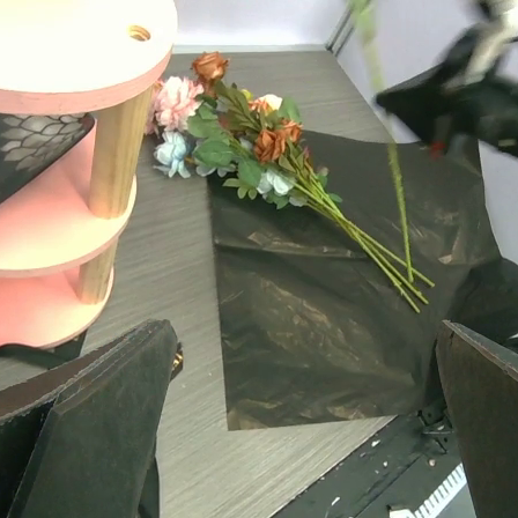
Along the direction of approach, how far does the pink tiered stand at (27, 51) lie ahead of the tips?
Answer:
0.133 m
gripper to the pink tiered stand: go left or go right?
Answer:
Left
